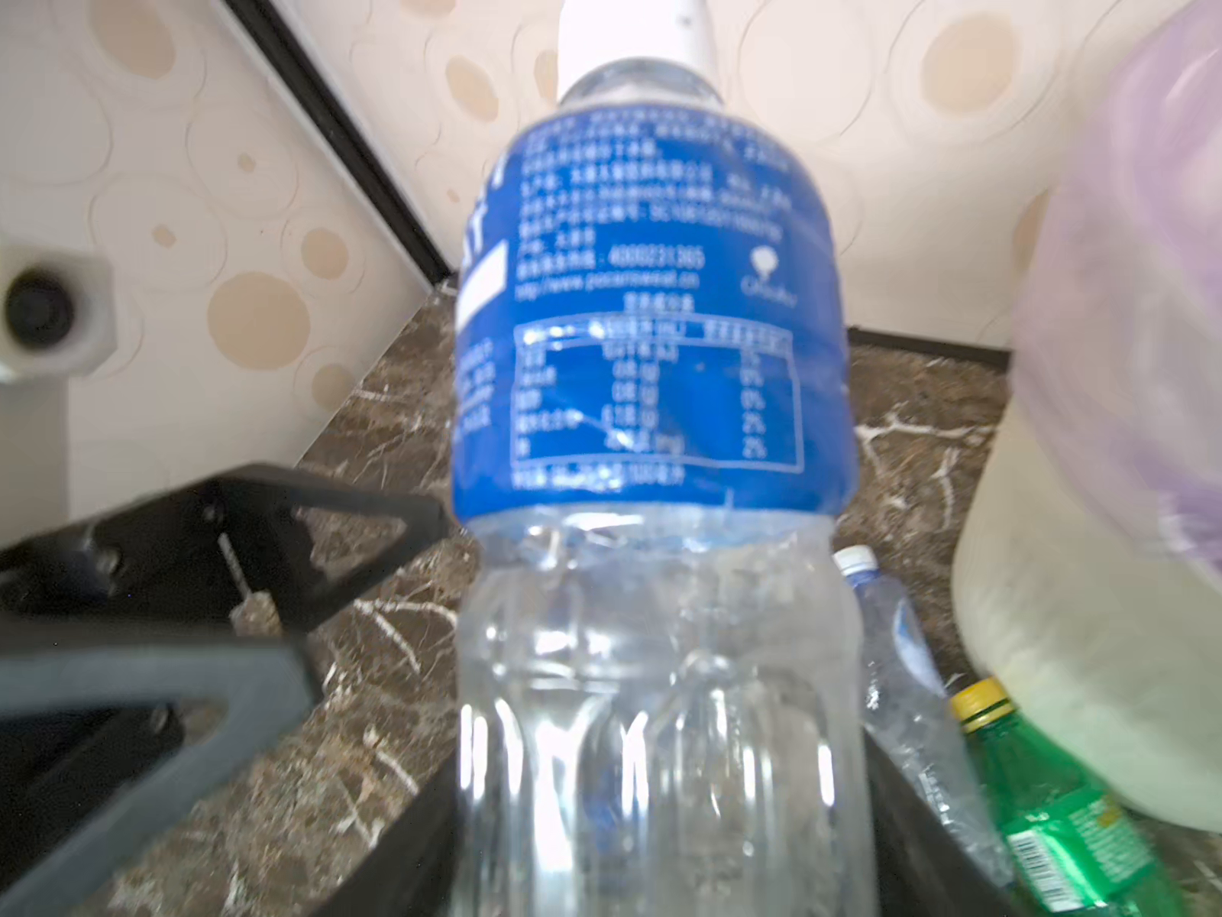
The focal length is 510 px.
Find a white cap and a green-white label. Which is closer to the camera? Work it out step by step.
White cap: at (589, 43), depth ≈ 8.4 cm
Green-white label: at (1078, 848), depth ≈ 25.0 cm
Depths: 8.4 < 25.0
Closer to the camera: white cap
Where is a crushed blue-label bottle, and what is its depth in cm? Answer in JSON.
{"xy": [651, 338], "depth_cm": 5.9}
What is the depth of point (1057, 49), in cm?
32.0
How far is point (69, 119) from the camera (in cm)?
44.2
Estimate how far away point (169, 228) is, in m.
0.512
